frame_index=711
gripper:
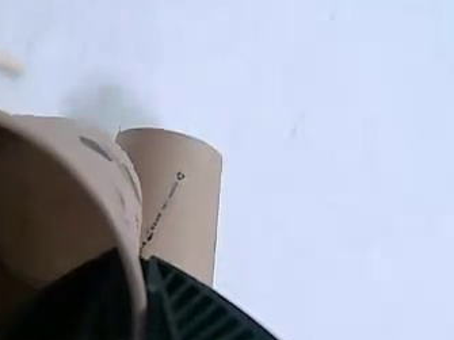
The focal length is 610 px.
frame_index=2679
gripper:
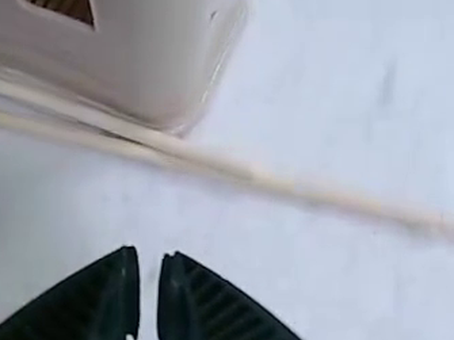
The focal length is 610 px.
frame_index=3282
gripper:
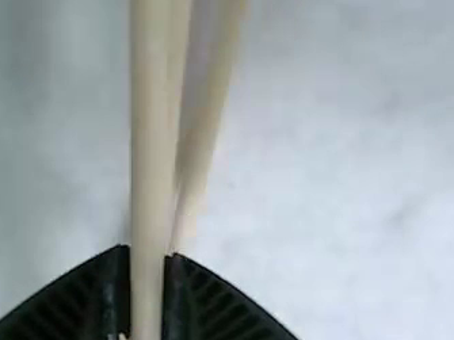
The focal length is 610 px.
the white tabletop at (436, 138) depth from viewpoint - 138 mm
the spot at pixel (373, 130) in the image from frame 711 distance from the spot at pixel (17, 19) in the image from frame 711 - 236 mm
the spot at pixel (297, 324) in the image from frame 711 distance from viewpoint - 367 mm
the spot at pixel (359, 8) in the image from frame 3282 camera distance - 124 mm
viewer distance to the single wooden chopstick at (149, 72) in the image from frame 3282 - 120 mm
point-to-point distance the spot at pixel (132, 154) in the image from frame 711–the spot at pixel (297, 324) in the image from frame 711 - 171 mm
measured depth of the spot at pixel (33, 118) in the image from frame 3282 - 130 mm
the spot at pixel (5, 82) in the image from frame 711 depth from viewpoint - 276 mm
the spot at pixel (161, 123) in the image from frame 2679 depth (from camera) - 205 mm
